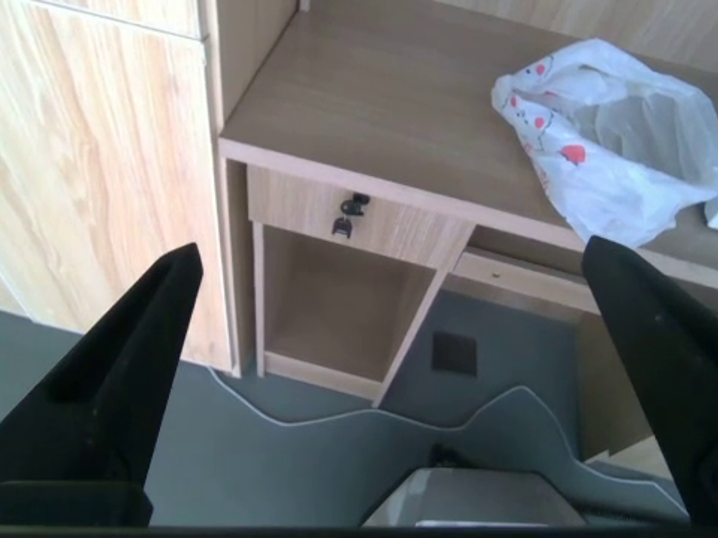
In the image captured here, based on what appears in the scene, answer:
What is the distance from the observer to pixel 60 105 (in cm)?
56.5

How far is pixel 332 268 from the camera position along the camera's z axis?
118.2 cm

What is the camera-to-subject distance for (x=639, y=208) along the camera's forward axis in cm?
52.7

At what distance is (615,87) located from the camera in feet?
2.290

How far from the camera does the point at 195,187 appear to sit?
24.62 inches

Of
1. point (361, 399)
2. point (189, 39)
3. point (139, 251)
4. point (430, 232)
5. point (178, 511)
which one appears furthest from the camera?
point (361, 399)

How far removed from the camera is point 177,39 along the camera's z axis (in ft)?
1.555

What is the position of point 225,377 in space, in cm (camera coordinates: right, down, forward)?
(-31.2, 25.4, 112.2)

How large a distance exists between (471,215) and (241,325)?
0.529 metres

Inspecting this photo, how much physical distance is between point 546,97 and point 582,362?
76.8 cm

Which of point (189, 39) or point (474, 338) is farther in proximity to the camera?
point (474, 338)

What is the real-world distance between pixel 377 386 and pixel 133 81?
74.8cm

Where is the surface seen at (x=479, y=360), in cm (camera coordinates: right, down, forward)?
(29.9, 23.2, 122.6)

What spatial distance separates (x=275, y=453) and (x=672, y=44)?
3.462 feet

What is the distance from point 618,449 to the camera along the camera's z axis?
3.297 ft

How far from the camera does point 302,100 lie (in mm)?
620

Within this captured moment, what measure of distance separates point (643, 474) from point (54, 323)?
4.465 ft

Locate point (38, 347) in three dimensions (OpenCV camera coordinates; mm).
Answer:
(-746, 183, 1101)

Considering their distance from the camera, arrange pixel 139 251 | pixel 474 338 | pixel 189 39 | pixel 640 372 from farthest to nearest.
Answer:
pixel 474 338
pixel 139 251
pixel 189 39
pixel 640 372

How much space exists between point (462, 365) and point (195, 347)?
0.638 meters

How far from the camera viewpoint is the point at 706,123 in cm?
61.8

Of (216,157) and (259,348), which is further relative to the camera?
(259,348)

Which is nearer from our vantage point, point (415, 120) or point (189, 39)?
point (189, 39)
